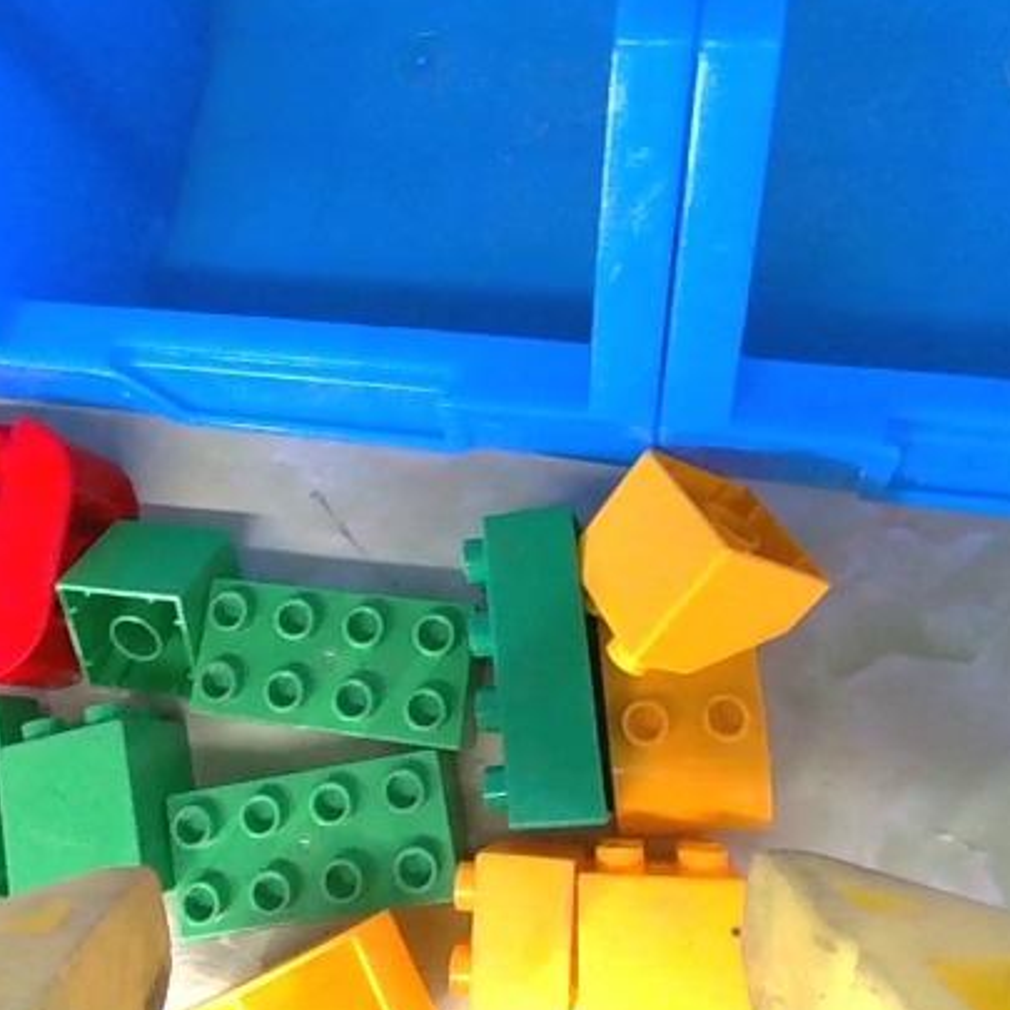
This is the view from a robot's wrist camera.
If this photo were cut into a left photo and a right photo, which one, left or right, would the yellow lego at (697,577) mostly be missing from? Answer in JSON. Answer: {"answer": "left"}
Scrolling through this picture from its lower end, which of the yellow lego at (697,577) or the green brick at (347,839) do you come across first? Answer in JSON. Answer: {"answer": "the green brick"}
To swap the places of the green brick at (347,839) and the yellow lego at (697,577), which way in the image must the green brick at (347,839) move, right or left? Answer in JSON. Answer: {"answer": "right"}
